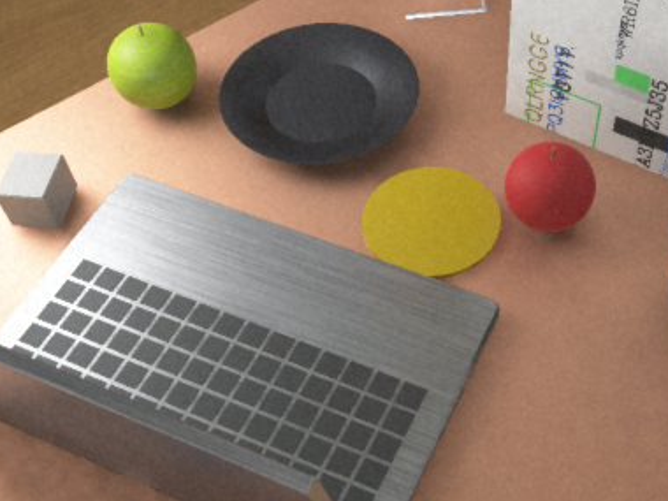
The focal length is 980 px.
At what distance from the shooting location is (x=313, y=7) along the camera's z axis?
865 millimetres

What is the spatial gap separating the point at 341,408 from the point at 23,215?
28.4 cm

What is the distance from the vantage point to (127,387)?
640 mm

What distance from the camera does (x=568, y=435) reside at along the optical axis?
0.60 meters

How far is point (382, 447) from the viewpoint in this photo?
1.947 ft

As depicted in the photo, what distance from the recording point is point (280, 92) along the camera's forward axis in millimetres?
800

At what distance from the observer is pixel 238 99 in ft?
2.58

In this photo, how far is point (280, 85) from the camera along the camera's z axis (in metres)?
0.81

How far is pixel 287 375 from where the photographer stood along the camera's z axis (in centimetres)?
63.1

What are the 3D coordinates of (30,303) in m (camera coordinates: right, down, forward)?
(-0.203, 0.036, 0.688)

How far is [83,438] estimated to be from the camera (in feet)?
1.77

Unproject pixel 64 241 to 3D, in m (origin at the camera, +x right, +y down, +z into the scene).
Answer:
(-0.193, -0.006, 0.733)

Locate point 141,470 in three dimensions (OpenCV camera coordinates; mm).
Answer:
(-104, 121, 550)
